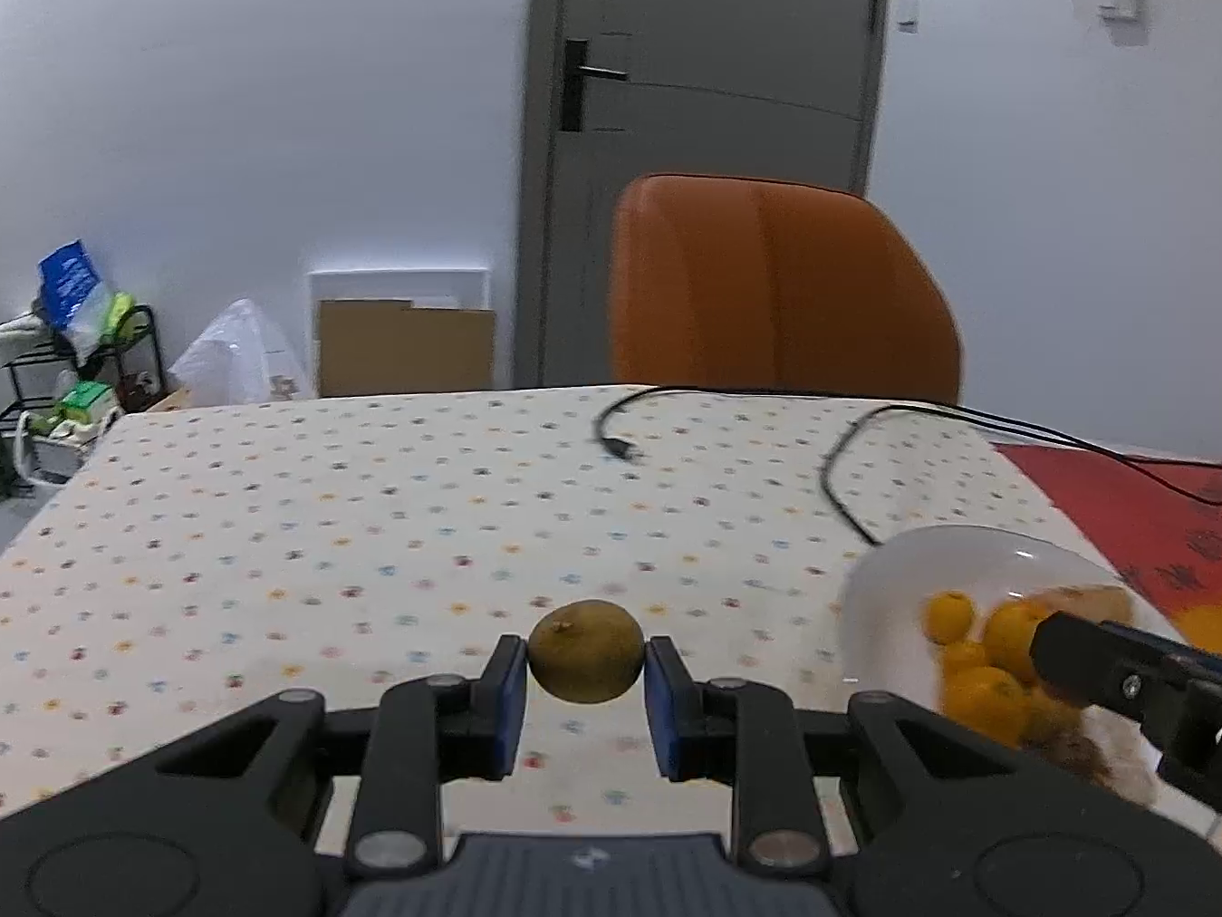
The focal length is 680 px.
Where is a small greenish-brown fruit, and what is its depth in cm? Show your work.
Pixel: (583, 650)
Endpoints: (585, 600), (585, 703)
Apparent size = 703 - 600 = 103 px
True size ≈ 2.3 cm
Distance = focal length × true size / apparent size = 680 × 2.3 / 103 = 15.2 cm
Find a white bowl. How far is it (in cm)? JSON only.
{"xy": [885, 650], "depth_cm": 26.5}
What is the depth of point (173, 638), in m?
0.264
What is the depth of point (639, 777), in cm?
23.0
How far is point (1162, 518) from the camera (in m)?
0.414
